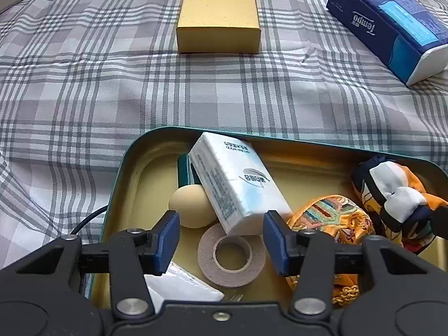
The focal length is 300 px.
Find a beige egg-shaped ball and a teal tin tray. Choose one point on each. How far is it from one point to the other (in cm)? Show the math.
Beige egg-shaped ball: pixel (190, 207), depth ~ 21.0 cm
Teal tin tray: pixel (155, 143), depth ~ 24.7 cm
Difference in the image plane ~ 5.6 cm
Depth difference = 24.7 - 21.0 = 3.7 cm
Straight-line distance = sqrt(difference in the image plane**2 + depth difference**2) = sqrt(5.6**2 + 3.7**2) = 6.7 cm
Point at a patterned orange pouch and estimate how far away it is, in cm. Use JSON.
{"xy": [333, 215], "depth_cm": 19.5}
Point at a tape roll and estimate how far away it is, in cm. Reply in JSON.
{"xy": [232, 256], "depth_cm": 21.4}
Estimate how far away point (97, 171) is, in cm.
26.3
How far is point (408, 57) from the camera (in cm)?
27.5
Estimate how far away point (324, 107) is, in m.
0.276
